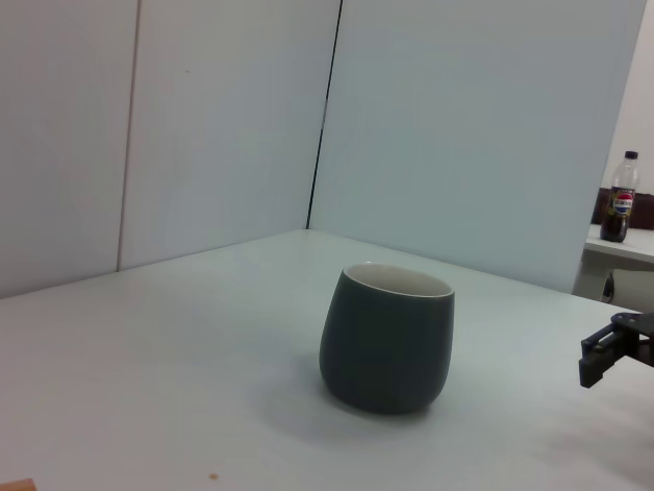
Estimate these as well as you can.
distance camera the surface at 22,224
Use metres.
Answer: The depth of the surface at 22,224 is 0.532 metres.
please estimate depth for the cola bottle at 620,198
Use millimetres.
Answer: The distance between the lens and the cola bottle at 620,198 is 1623 millimetres.
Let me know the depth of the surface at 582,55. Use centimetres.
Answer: The camera sees the surface at 582,55 at a depth of 80.2 centimetres.
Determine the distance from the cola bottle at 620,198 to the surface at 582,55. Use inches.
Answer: The actual distance between the cola bottle at 620,198 and the surface at 582,55 is close to 36.6 inches.
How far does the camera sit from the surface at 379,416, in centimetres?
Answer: The range from the camera to the surface at 379,416 is 43.0 centimetres.
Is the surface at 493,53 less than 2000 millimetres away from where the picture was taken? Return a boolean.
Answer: true
